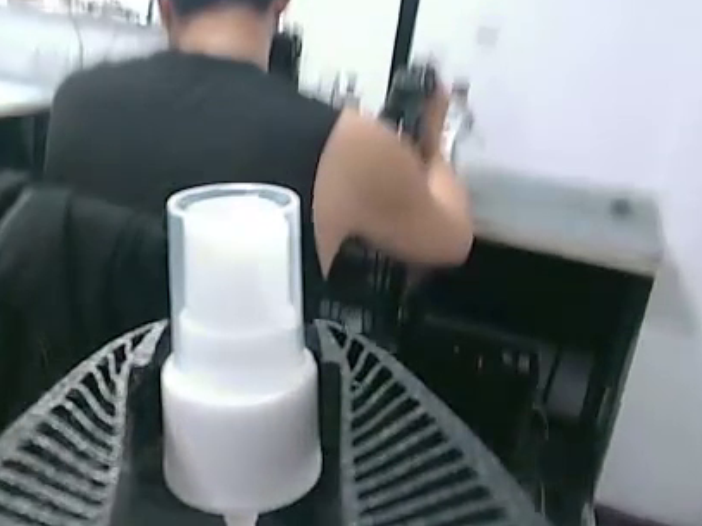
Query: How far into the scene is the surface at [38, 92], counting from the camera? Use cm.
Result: That's 226.3 centimeters.
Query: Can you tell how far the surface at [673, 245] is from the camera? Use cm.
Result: 179.2 centimeters.
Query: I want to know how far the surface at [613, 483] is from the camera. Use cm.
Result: 197.5 centimeters, roughly.
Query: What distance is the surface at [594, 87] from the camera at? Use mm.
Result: It's roughly 1801 millimeters from the lens.
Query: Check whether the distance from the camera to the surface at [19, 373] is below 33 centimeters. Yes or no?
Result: no
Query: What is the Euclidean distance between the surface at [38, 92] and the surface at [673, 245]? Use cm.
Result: The distance is about 177.3 centimeters.
